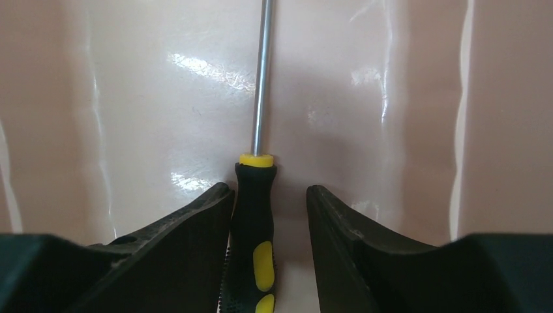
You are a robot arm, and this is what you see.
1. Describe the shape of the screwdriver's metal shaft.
Long, thin and straight
2. From the camera, how far is the screwdriver at (x=254, y=208) (m)?
~0.129 m.
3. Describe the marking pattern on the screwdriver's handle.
The handle is black with a yellow band at the top and yellow patches lower down.
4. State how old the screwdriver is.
The screwdriver's age can't be told from this photo.
5. Where along the depth axis is the point at (x=303, y=85), counting from the camera (m)?
~0.132 m.
